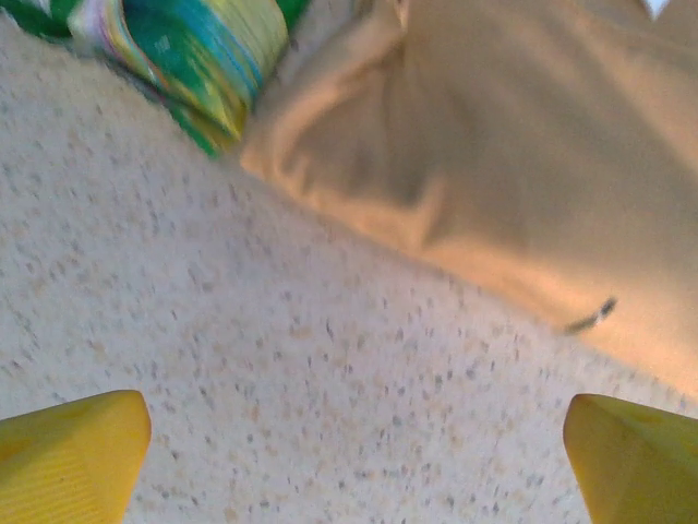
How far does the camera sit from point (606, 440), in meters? 0.078 m
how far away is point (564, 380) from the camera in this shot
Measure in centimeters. 16.1 cm
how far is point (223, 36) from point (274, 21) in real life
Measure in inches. 0.8 in
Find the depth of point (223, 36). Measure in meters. 0.148 m
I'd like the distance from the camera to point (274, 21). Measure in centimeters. 15.1 cm
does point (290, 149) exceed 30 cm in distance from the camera No
